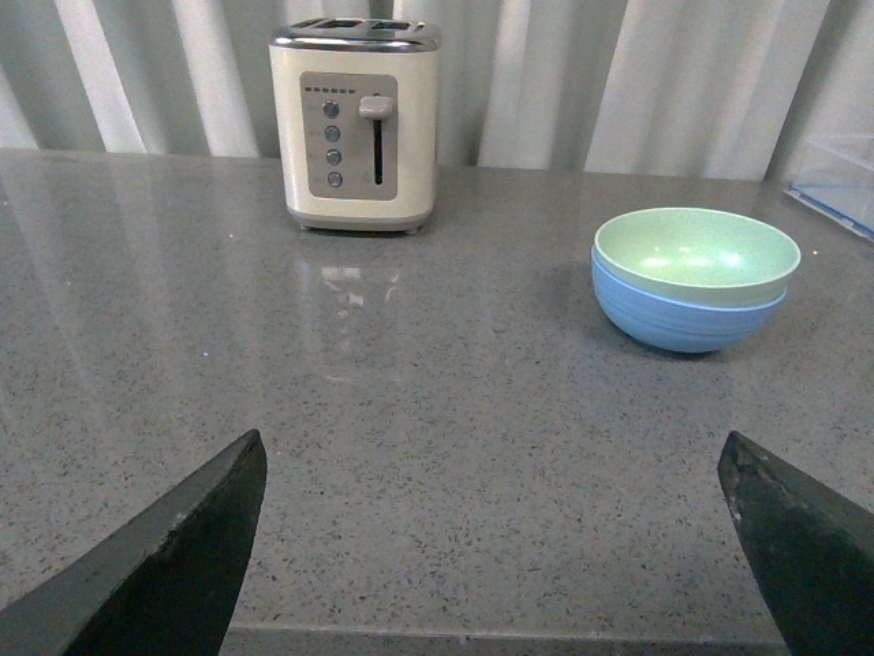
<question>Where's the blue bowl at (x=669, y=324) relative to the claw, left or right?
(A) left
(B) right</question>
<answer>B</answer>
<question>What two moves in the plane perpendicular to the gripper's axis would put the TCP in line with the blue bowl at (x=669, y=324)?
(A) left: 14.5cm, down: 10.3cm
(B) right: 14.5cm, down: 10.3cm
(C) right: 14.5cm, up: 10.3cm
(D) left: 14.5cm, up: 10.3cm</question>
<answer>B</answer>
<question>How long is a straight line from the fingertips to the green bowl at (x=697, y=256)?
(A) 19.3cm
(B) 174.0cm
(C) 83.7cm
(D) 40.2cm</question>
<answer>D</answer>
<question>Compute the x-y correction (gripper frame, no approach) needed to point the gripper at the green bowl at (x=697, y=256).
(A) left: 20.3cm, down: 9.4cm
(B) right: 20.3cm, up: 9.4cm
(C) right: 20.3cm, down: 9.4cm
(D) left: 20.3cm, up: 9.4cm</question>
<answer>C</answer>
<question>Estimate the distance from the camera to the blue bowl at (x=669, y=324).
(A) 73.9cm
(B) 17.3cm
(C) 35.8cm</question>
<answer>C</answer>
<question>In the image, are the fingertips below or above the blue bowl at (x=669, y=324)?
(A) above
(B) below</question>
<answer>B</answer>
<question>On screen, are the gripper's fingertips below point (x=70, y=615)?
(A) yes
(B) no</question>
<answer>B</answer>
